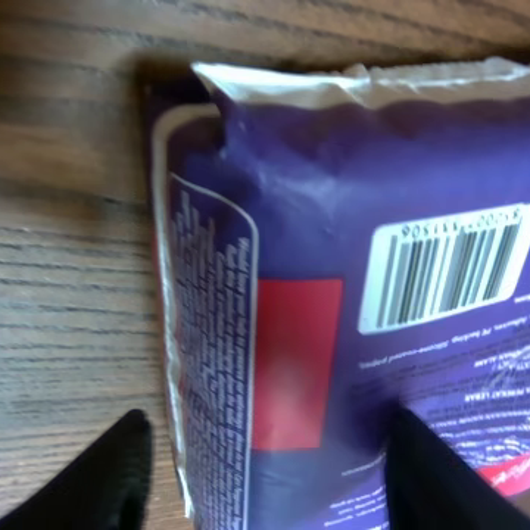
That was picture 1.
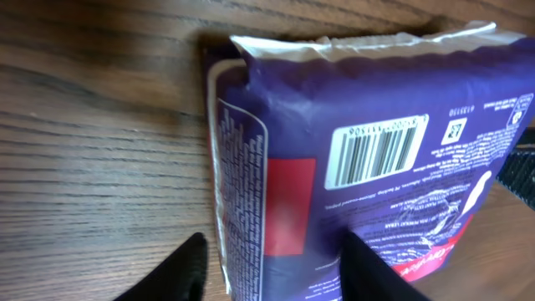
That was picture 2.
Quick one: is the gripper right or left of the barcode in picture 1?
Left
